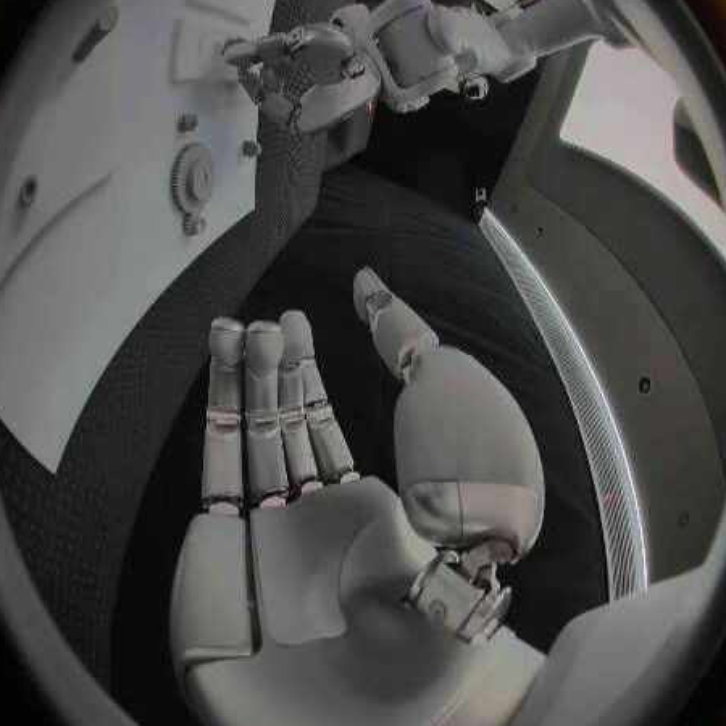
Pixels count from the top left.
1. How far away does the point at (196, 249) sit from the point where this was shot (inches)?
The point at (196, 249) sits about 8 inches away.
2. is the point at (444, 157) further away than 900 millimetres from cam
Yes.
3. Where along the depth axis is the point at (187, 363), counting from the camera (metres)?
It's 0.25 metres away.
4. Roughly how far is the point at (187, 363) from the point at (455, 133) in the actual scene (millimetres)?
Just about 2979 millimetres.
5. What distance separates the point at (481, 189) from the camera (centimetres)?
The camera is 215 centimetres from the point at (481, 189).
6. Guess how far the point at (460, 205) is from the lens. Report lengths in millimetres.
Roughly 2354 millimetres.
